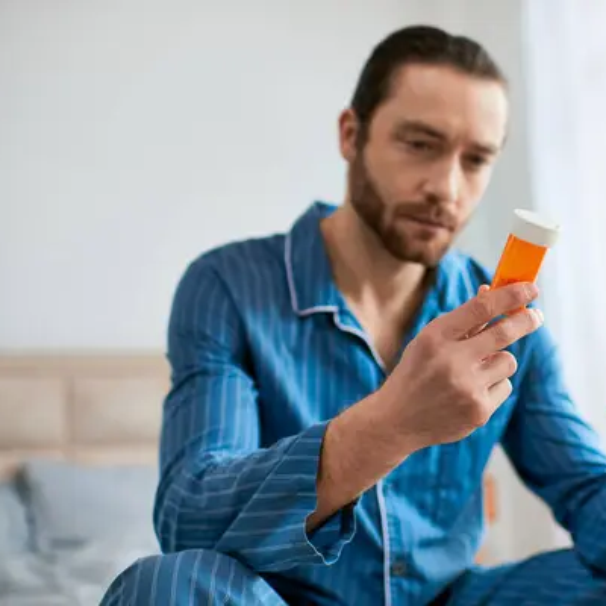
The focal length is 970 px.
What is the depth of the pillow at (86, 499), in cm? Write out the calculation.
Edge pixels: (14, 486), (156, 486)
Real size ≈ 35.2 cm
Size in the image = 156 - 14 = 142 px
Depth = focal length × real size / size in the image = 970 × 35.2 / 142 = 240.5 cm
